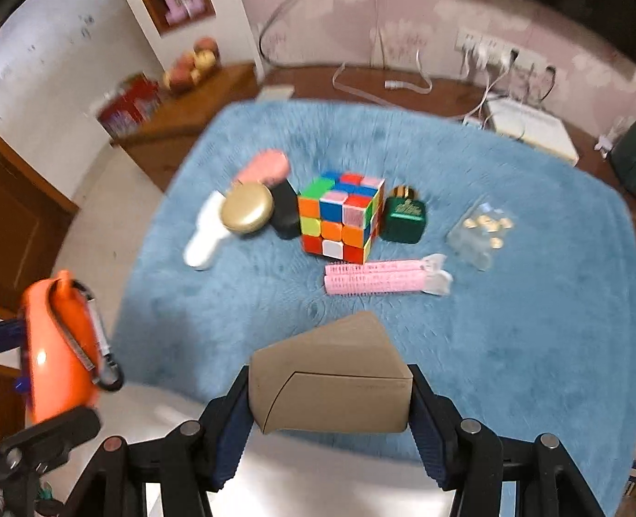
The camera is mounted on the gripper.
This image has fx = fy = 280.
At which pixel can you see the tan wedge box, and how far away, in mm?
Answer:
<332, 382>, 91 mm
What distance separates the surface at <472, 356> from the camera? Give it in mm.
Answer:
204
